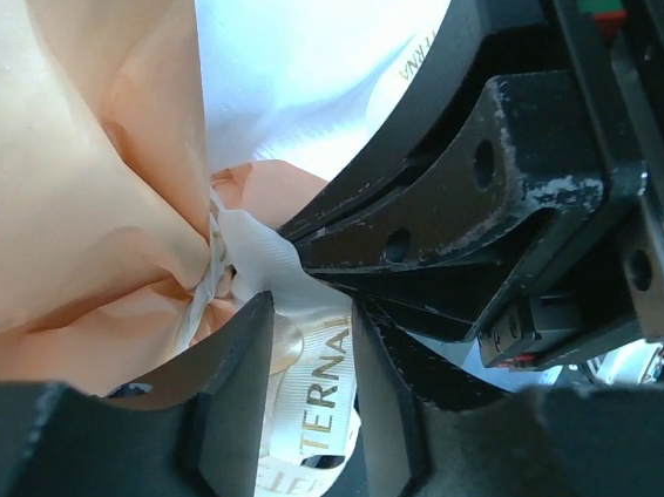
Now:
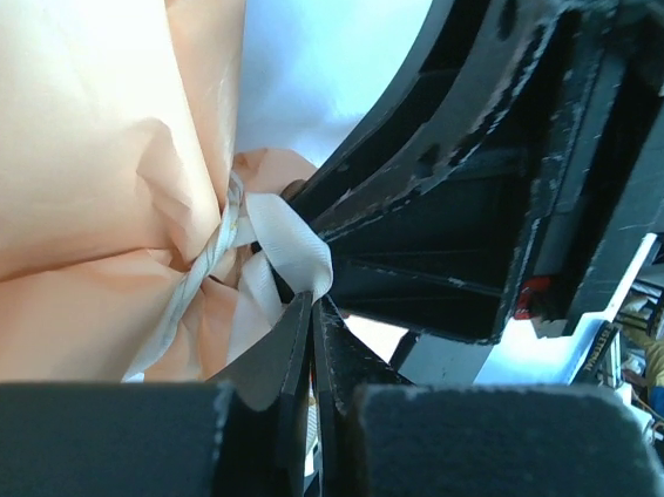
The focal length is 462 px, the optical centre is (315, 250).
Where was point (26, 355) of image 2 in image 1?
hidden
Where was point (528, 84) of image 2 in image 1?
moved
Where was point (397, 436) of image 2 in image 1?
on the gripper
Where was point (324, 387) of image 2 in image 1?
on the gripper
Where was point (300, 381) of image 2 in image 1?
on the gripper
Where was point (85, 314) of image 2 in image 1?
hidden
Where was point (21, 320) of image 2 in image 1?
hidden
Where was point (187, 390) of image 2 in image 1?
on the gripper
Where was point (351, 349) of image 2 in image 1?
on the gripper
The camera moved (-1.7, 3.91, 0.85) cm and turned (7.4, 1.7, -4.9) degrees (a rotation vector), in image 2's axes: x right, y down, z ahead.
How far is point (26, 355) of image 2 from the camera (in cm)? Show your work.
Match in image 1: hidden, so can't triangulate
Depth: about 10.8 cm
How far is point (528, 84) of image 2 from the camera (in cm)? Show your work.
Match in image 1: it moved, so can't triangulate
Depth: about 9.8 cm
